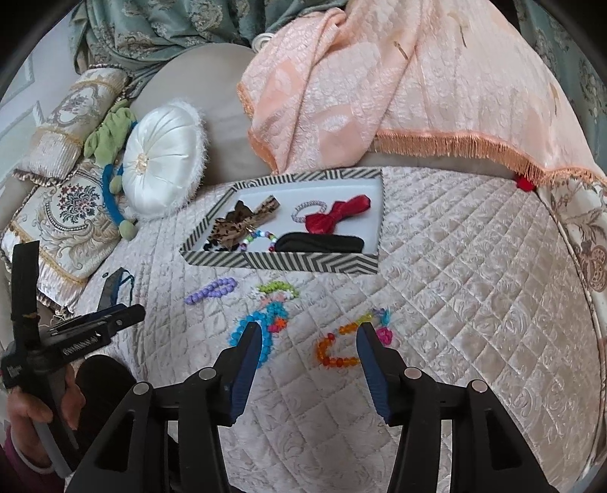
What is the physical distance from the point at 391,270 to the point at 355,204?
12.0 cm

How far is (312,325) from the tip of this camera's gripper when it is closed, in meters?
0.126

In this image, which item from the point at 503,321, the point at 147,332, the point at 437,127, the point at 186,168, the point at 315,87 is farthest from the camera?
the point at 186,168

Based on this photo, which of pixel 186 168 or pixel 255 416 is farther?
pixel 186 168

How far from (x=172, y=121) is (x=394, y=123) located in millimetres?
575

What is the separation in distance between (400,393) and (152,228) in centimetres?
72.6

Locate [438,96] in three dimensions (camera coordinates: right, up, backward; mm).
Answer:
(260, 337, -308)

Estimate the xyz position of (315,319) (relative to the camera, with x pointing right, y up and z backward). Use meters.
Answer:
(0.011, -0.056, -0.257)

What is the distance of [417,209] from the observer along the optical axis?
1.137ft

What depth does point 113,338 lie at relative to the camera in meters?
0.320

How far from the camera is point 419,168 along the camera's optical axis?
44.2 centimetres

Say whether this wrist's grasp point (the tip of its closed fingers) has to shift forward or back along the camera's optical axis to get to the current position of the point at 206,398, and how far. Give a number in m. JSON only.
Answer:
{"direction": "back", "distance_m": 0.066}

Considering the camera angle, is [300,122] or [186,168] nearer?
[300,122]

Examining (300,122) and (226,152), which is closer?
(300,122)

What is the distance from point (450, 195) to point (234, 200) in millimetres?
452

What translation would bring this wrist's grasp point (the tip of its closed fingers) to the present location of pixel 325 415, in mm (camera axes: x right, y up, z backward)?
(17, -95, -51)

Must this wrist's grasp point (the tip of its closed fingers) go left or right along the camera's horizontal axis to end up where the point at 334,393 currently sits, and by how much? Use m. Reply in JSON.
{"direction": "right", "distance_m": 0.026}

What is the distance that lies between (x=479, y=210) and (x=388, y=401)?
390mm

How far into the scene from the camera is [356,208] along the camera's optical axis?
0.335m

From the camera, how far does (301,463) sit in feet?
0.507

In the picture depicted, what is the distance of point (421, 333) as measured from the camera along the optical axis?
0.212 metres

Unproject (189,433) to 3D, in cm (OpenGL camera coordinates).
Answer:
(-3.3, -4.6, -4.8)

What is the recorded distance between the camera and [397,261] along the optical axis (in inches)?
11.29

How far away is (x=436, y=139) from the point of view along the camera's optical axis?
14.51 inches

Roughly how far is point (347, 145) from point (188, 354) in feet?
1.593

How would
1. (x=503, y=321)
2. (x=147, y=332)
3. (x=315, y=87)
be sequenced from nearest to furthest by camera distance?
(x=503, y=321), (x=147, y=332), (x=315, y=87)

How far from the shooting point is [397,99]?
13.69 inches
